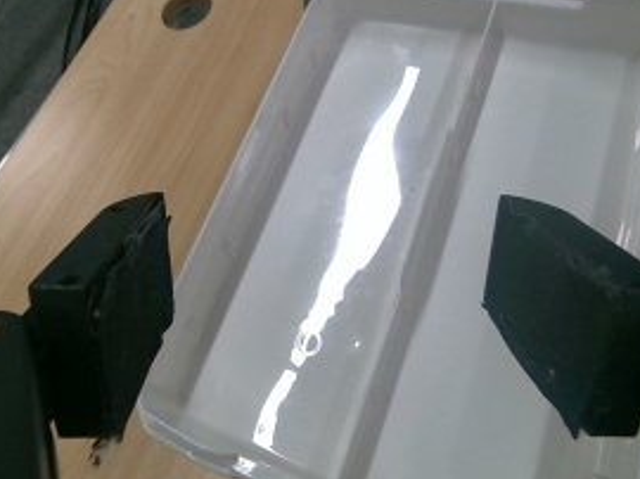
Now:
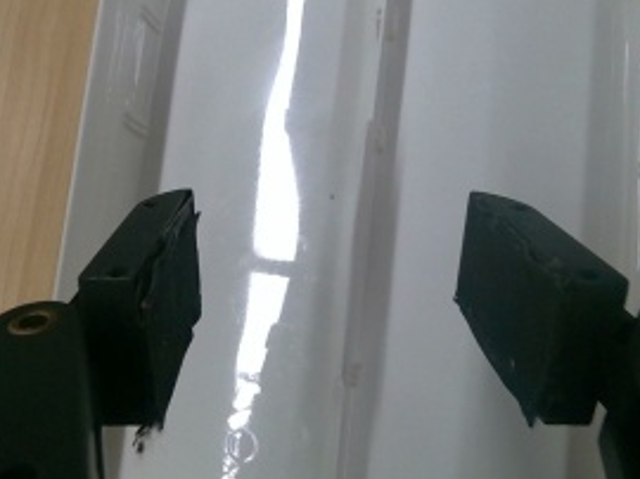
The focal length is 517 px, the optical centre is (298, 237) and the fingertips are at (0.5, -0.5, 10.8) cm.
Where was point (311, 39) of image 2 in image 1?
[419, 90]
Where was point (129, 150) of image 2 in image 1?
[279, 135]
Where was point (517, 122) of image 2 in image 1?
[552, 166]
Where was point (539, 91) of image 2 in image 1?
[571, 148]
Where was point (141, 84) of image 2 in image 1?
[299, 97]
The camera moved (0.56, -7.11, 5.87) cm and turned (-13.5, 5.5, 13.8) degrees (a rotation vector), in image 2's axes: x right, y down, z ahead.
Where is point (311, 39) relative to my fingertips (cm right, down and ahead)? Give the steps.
Match in image 1: (419, 90)
Lens distortion: small
Corrected for the turn = (419, 90) rotated by (13.5, -5.5, -13.8) degrees = (321, -71)
Parallax in y = -71 − 39 = -110 px
Pixels from centre = -71 − 237 = -308 px
Depth = (focal length × move down − pixels from centre × move ahead) / parallax = (517 × (-7.11) − (-308) × 5.87) / (-110) = (-3675.87 − (-1807.96)) / (-110) = -1867.91 / (-110) = 17.0 cm
Right of the camera = (x − centre x) × depth / focal length = (311 − 298) × 17.0 / 517 = 0.4 cm
Down from the camera = (y − centre y) × depth / focal length = (39 − 237) × 17.0 / 517 = -6.5 cm
Offset = (right, down, depth) − fingertips = (0.4, -6.5, 17.0) − (0.5, -0.5, 10.8) = (-0.1, -6.0, 6.2) cm
Between the fingers? no
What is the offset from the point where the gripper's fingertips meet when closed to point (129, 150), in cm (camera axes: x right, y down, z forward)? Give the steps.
Match in image 1: (279, 135)
Lens distortion: small
Corrected for the turn = (279, 135) rotated by (13.5, -5.5, -13.8) degrees = (184, 14)
Parallax in y = 14 − 150 = -136 px
Pixels from centre = 14 − 237 = -223 px
Depth = (focal length × move down − pixels from centre × move ahead) / parallax = (517 × (-7.11) − (-223) × 5.87) / (-136) = (-3675.87 − (-1309.01)) / (-136) = -2366.86 / (-136) = 17.4 cm
Right of the camera = (x − centre x) × depth / focal length = (129 − 298) × 17.4 / 517 = -5.7 cm
Down from the camera = (y − centre y) × depth / focal length = (150 − 237) × 17.4 / 517 = -2.9 cm
Offset = (right, down, depth) − fingertips = (-5.7, -2.9, 17.4) − (0.5, -0.5, 10.8) = (-6.2, -2.4, 6.6) cm
Between the fingers? no
